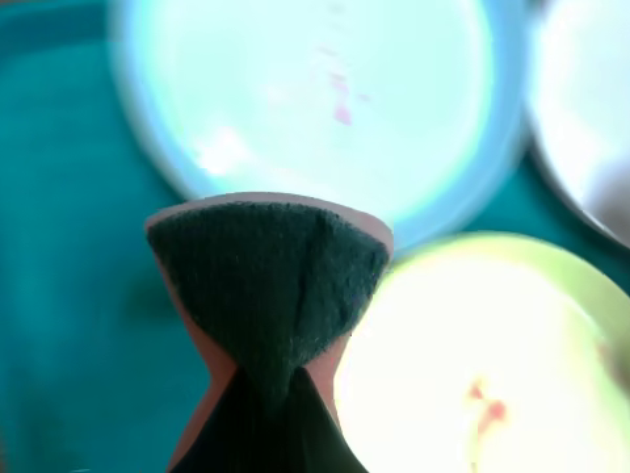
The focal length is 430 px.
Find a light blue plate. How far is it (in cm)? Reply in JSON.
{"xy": [339, 100], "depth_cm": 19.9}
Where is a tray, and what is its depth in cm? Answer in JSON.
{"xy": [47, 189], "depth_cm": 18.4}
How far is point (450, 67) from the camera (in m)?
0.206
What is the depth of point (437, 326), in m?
0.205
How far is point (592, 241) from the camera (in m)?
0.228
